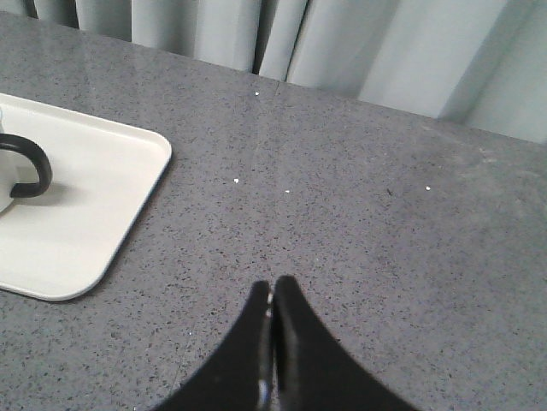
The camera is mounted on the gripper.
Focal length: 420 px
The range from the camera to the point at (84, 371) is 30.4 centimetres.
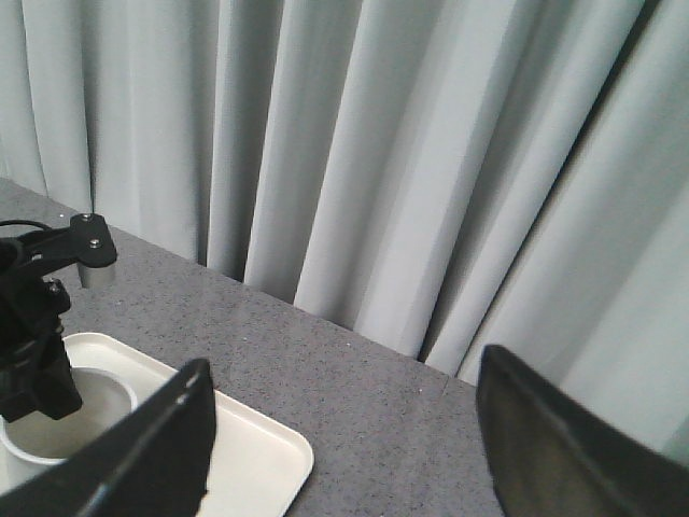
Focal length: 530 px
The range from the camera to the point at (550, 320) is 61.8 centimetres.
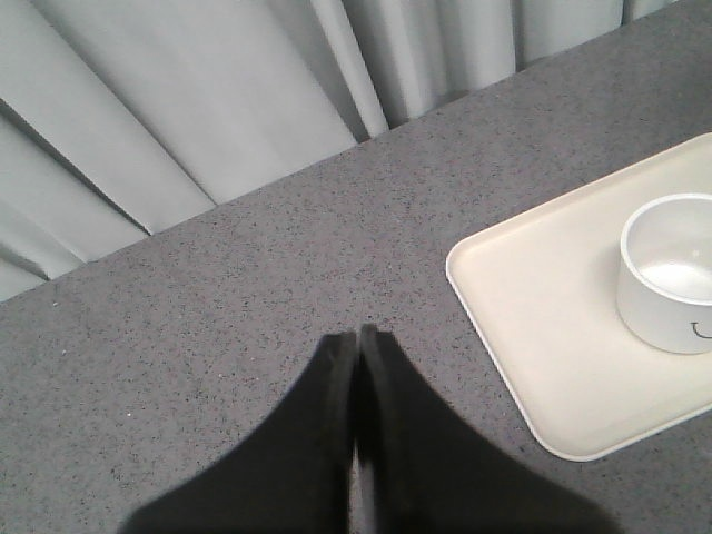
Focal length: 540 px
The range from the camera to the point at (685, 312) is 36.1 centimetres.
